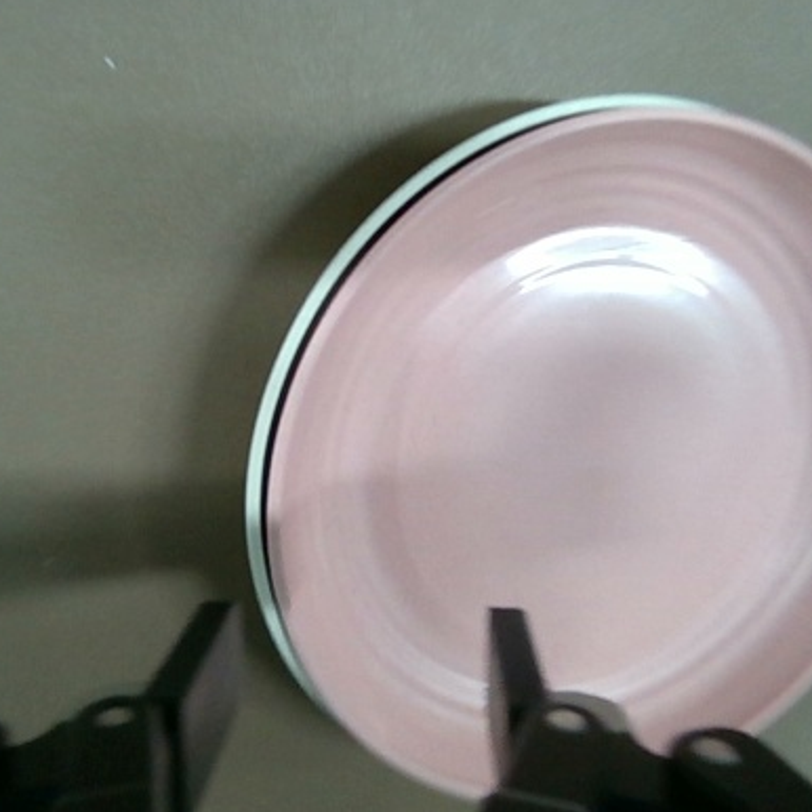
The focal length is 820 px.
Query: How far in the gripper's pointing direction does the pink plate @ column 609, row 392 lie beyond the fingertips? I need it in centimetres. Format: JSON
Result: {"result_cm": 7}
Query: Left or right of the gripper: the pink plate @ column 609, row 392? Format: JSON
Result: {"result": "right"}
